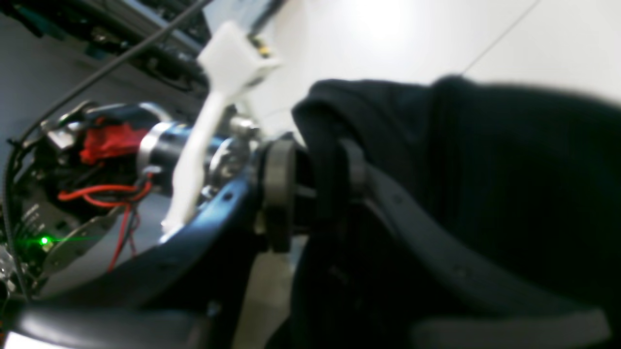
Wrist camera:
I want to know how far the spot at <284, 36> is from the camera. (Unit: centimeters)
That's 41.5 centimeters.
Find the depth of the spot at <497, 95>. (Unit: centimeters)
Looks like 17.0 centimeters.
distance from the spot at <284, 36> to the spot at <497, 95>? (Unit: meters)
0.337 meters
